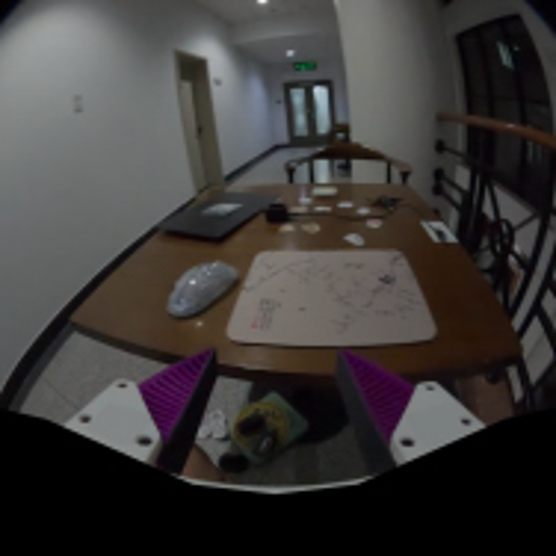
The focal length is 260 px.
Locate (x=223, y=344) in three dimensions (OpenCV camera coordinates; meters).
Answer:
(-0.062, 0.077, 0.286)

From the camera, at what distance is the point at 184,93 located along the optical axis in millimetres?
2528

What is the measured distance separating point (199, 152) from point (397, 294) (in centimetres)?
363.0

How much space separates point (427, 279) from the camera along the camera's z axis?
1.116ft

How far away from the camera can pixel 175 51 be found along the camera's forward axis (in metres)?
1.846

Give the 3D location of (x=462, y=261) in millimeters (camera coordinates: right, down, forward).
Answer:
(323, -22, 366)

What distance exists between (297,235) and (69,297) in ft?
5.515

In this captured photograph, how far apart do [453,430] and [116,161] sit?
7.422 ft

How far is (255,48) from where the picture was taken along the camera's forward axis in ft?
11.235

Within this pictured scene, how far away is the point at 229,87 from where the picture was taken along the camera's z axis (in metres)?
3.254

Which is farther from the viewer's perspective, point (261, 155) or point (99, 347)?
point (261, 155)

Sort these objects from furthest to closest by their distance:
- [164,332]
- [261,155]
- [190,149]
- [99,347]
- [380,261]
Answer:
1. [261,155]
2. [190,149]
3. [99,347]
4. [380,261]
5. [164,332]

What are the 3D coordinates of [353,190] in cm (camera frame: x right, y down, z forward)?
(22.2, -25.3, 70.8)

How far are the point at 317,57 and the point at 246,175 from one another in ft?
11.818

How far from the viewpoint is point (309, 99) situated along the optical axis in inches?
201.91

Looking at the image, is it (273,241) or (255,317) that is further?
(273,241)

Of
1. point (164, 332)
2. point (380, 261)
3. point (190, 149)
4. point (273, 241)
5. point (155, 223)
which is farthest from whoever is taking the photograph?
point (190, 149)

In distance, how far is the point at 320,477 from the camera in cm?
57.3

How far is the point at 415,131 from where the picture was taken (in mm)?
1195

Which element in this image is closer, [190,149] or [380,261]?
[380,261]

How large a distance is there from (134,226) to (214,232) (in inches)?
71.75

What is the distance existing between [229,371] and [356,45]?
5.659 feet

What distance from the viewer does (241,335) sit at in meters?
0.292
